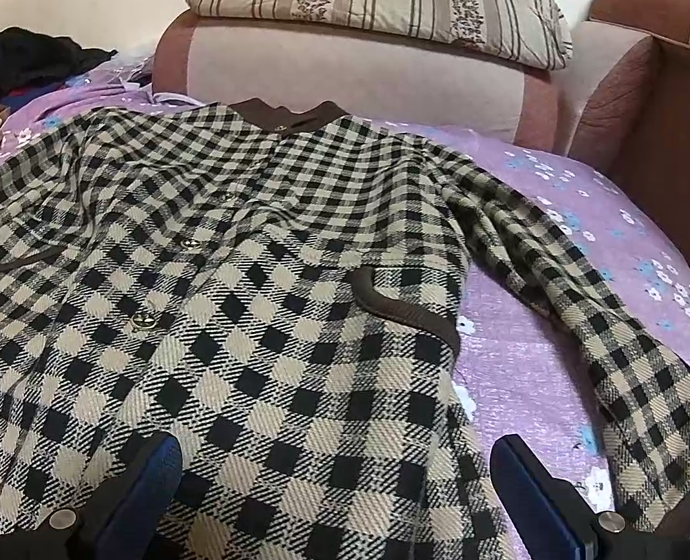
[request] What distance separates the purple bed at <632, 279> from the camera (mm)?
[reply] about 346 millimetres
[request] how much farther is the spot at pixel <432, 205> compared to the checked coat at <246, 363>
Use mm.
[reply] about 133 millimetres
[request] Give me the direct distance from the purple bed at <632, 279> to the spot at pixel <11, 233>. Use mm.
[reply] about 604 millimetres
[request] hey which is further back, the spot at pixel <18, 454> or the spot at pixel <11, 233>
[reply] the spot at pixel <11, 233>
